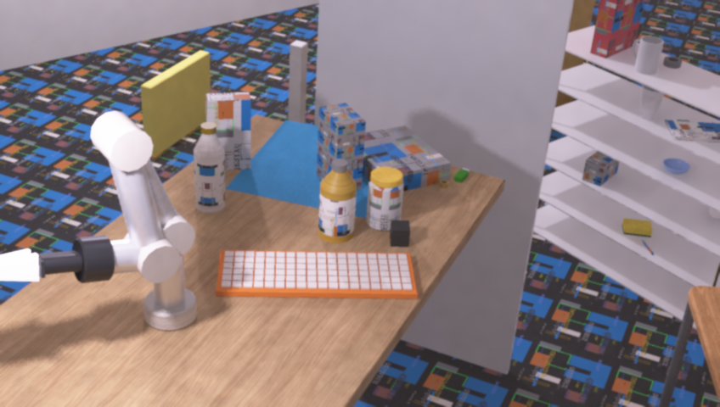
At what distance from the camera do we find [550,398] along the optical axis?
2.79 meters

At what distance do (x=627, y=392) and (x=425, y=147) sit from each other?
111.6 centimetres

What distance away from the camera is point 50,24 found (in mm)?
4523

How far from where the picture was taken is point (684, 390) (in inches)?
112.22

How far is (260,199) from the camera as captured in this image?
6.693 ft

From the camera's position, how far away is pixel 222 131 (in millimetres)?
2087

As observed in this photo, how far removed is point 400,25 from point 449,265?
32.62 inches

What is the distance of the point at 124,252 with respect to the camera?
4.989ft

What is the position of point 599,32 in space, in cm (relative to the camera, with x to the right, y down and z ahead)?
(75.5, -54.1, 312.5)

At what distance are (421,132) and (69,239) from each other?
138.3 cm

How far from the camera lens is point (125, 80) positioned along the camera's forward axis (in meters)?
4.46

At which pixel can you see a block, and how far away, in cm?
(400, 233), 190.2 cm

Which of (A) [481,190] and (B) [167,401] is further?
(A) [481,190]

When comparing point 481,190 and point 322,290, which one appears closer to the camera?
point 322,290

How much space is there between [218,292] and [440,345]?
4.276 ft

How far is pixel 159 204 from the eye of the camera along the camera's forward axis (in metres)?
1.54

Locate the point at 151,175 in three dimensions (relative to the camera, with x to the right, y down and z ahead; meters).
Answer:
(-0.318, -0.043, 1.510)

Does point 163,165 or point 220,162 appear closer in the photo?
point 220,162
